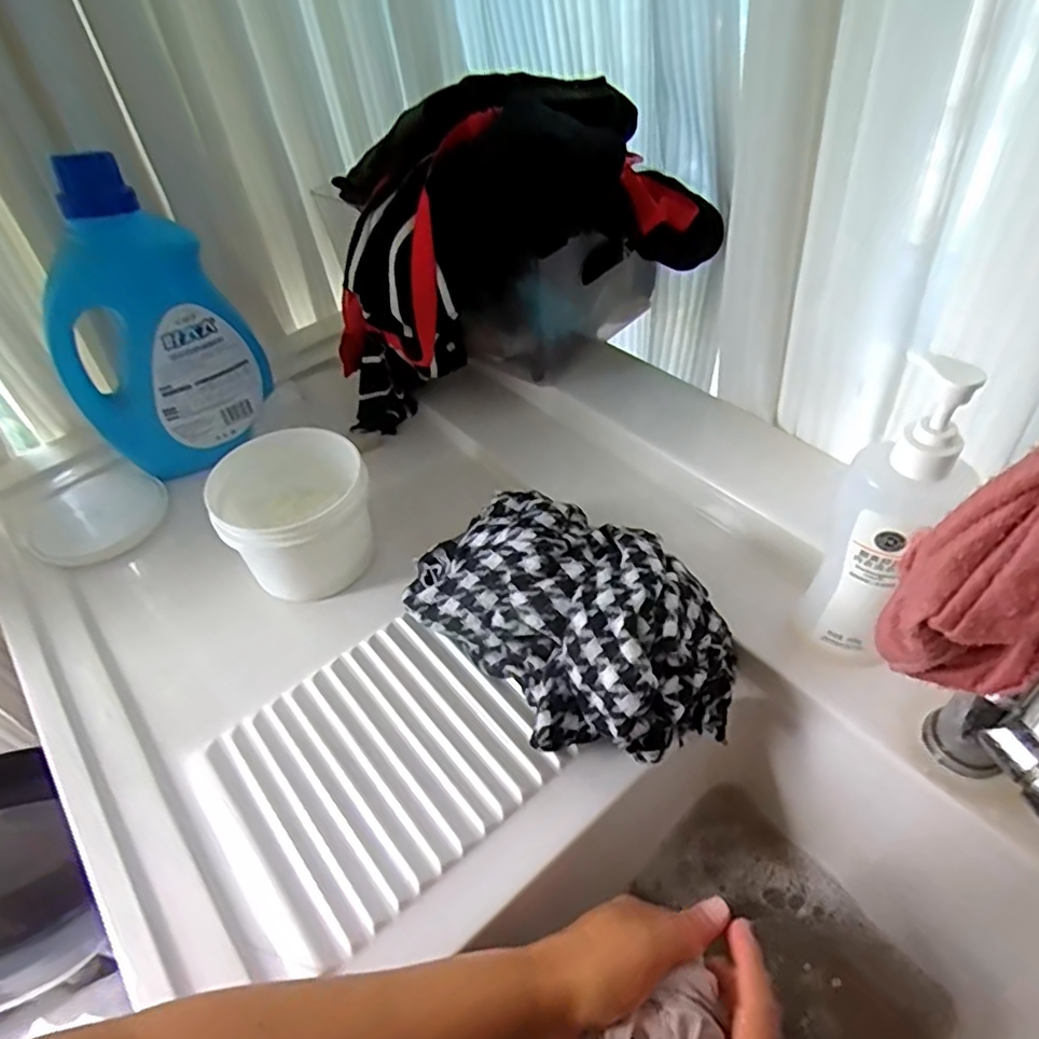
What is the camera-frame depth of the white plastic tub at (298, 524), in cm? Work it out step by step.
Edges: (289, 428), (289, 602)
Actual span across the view ≈ 14.8 cm
Apparent span = 602 − 428 = 174 px
Focal length ≈ 680 px
Distance from the camera = focal length × actual span / apparent span = 680 × 14.8 / 174 = 57.8 cm
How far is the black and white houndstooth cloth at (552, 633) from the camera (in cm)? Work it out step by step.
Edges: (495, 496), (722, 742)
Actual span across the view ≈ 24.1 cm
Apparent span = √((722 − 495)² + (742 − 496)²) = 335 px
Distance from the camera = focal length × actual span / apparent span = 680 × 24.1 / 335 = 48.9 cm
